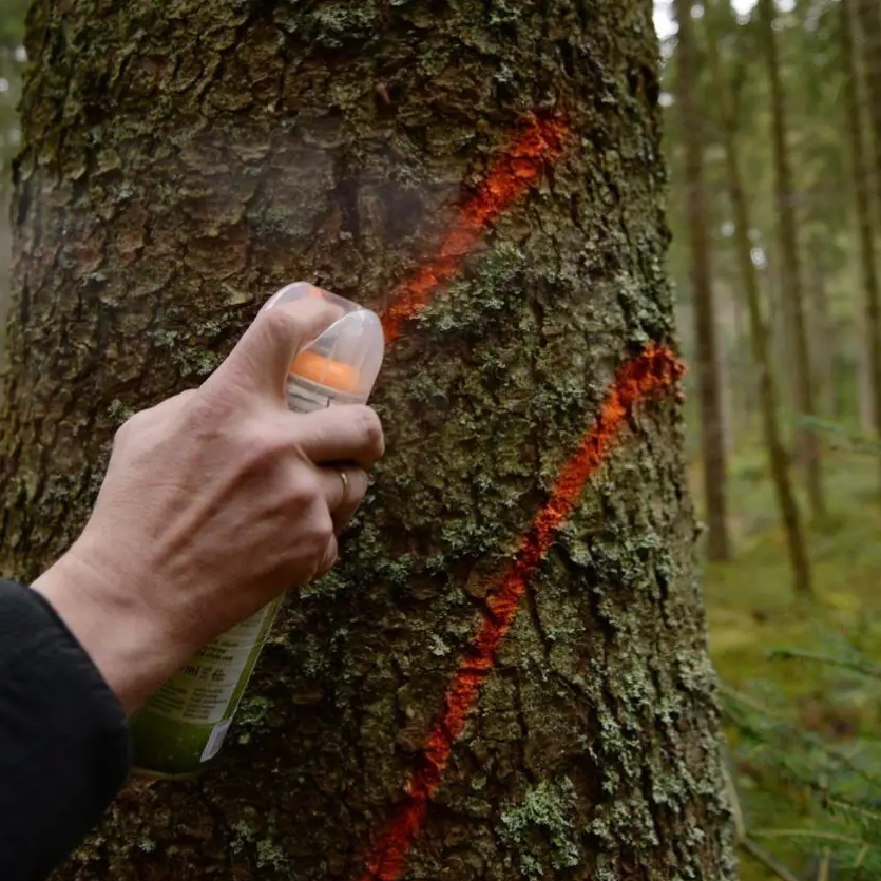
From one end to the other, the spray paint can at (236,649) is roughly 189 mm.
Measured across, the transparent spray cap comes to 52 mm.
